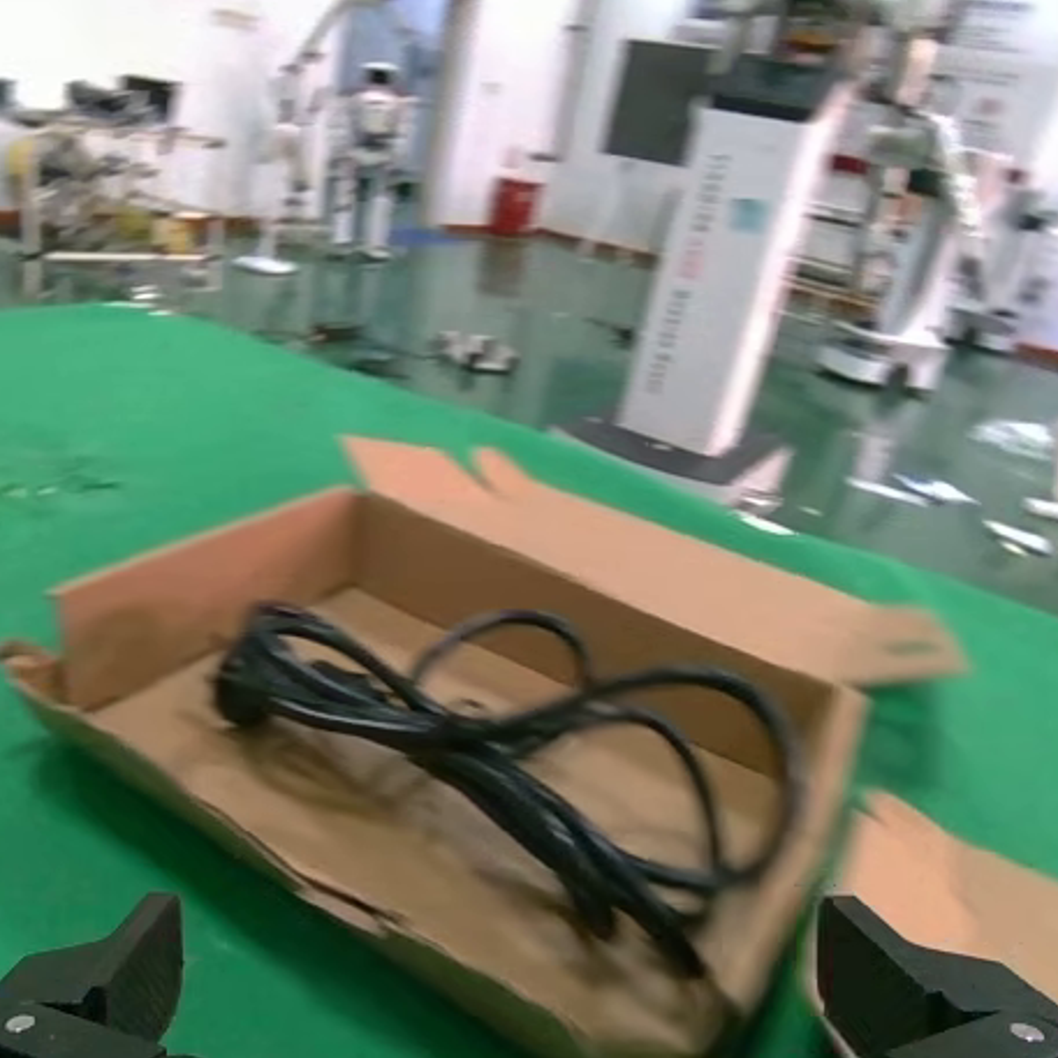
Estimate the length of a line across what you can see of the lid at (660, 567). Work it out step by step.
Real size ~ 29.8 cm
Endpoints: (351, 453), (948, 674)
Apparent size = sqrt((948 - 351)**2 + (674 - 453)**2) = 637 px
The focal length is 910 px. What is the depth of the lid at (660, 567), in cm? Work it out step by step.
Depth = focal length * real size / apparent size = 910 * 29.8 / 637 = 42.6 cm
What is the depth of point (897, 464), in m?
3.697
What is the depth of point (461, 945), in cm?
27.4
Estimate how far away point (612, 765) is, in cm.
37.1
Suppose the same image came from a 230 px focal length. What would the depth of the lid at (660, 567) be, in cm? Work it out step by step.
Depth = focal length * real size / apparent size = 230 * 29.8 / 637 = 10.8 cm
